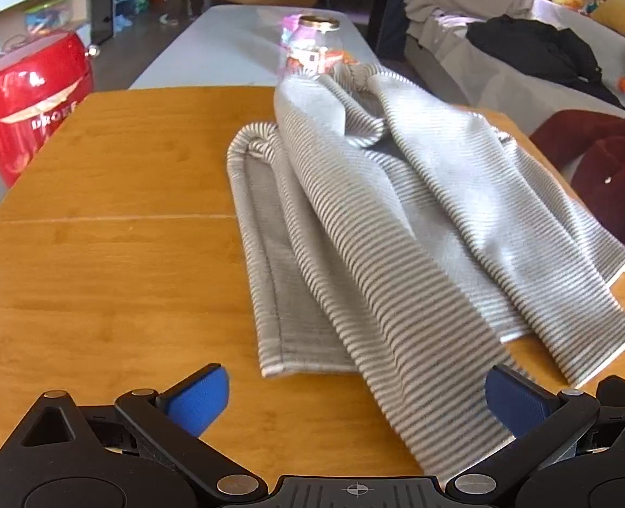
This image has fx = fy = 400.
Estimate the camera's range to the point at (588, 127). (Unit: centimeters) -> ~78.0 cm.
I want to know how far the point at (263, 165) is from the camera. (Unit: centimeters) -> ~32.7 cm.
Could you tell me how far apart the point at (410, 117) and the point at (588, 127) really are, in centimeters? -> ~74.4 cm.
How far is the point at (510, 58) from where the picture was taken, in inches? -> ~47.7 in.
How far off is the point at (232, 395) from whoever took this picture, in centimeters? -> ~19.5 cm.
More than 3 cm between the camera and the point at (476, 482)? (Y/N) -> Y.
